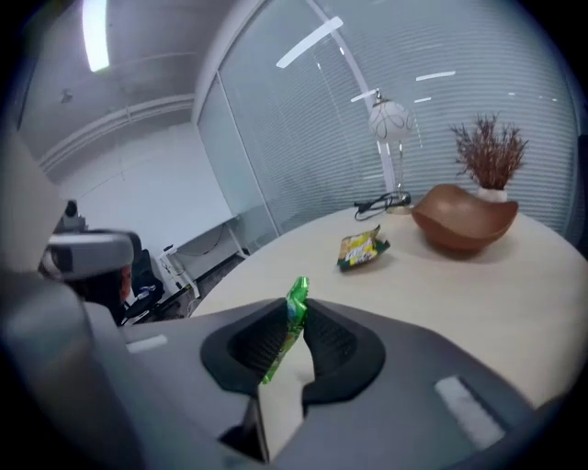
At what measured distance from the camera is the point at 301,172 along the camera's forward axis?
90.8 centimetres

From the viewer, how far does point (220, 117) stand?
1165 mm

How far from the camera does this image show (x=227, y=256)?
2.16 metres

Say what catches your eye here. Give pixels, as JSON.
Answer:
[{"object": "thin green packet", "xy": [296, 296]}]

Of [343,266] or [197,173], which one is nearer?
[343,266]

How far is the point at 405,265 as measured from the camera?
0.739 ft

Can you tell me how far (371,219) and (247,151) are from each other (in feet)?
4.08

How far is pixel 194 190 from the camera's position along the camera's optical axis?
69.73 inches

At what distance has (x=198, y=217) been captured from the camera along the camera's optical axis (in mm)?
1831

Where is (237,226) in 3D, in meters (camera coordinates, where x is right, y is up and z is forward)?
(-0.952, 0.091, 2.176)

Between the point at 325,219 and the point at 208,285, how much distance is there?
2.07m

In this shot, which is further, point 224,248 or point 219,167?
point 224,248

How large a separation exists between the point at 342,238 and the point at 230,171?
165.6 cm

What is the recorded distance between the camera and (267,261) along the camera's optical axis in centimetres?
44.5

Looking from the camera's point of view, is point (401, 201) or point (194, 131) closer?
point (401, 201)

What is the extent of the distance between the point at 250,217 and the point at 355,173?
1.38 metres

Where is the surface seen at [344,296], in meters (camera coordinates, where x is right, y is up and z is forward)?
(0.088, -0.116, 0.225)

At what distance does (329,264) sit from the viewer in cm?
32.4
